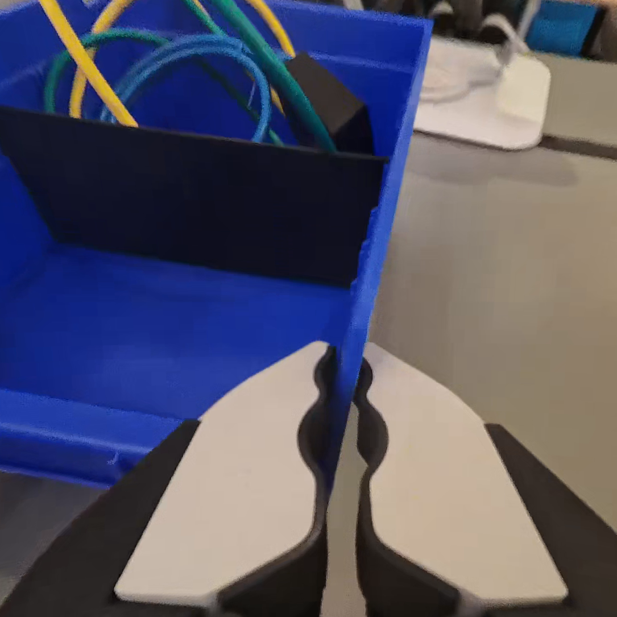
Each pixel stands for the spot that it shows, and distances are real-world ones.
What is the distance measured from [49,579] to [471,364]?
0.779ft

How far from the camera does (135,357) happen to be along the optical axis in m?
0.23

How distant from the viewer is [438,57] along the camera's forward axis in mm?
491

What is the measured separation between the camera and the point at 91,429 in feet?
0.45

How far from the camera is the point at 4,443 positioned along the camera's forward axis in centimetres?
14.6

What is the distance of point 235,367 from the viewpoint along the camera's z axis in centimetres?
22.6

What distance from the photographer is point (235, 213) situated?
9.80 inches

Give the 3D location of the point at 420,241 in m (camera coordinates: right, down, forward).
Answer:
(0.081, -0.044, 0.330)

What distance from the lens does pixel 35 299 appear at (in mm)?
261

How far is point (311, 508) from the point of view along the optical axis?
71 millimetres

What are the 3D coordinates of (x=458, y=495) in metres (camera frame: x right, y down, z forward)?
(0.026, 0.032, 0.072)

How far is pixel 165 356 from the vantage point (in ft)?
0.76

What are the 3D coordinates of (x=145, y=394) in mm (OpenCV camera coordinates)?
(-75, 42, 215)
